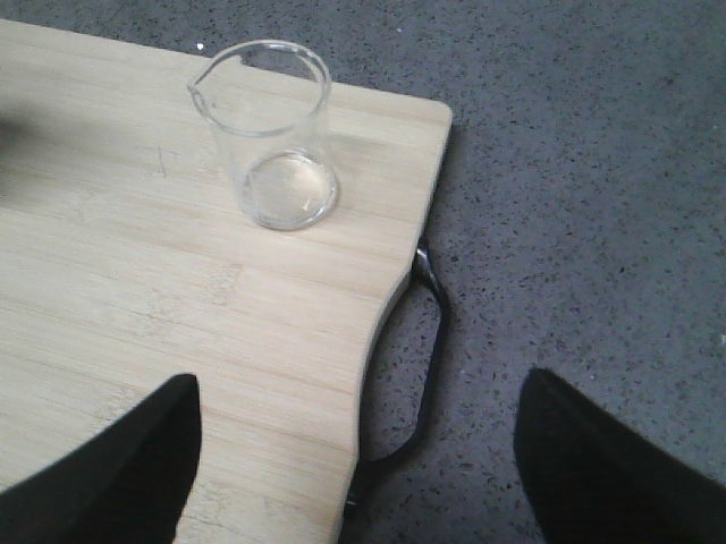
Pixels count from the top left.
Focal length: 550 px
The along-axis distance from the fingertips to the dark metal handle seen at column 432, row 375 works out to 0.080 m.
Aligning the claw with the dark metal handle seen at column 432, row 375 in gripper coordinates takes 0.025 m to the right and 0.043 m down.
